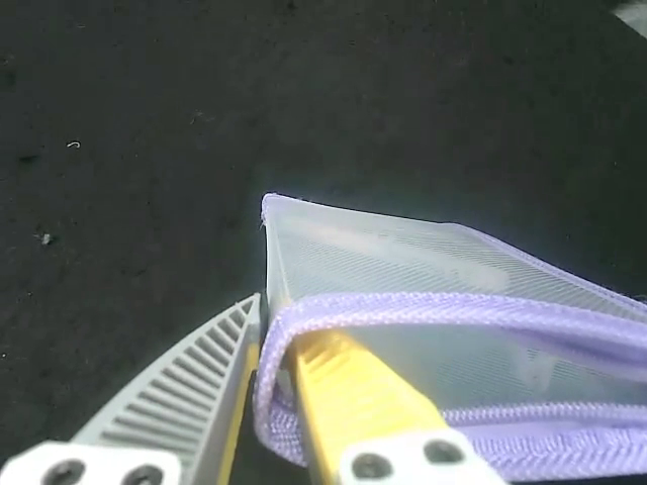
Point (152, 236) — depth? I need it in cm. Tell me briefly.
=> Looking through the camera, point (152, 236) is about 28.2 centimeters away.
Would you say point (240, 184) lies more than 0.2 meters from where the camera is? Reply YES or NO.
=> YES
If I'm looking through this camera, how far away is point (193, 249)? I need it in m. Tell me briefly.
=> Along the camera's viewing axis, point (193, 249) is 0.282 meters out.
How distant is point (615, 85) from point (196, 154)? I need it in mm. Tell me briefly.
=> Measured point to point, point (196, 154) and point (615, 85) are 282 millimeters apart.
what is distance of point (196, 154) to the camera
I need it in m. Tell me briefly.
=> The camera is separated from point (196, 154) by 0.290 meters.
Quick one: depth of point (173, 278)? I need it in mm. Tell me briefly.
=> Measured from the camera, point (173, 278) is 280 millimeters away.
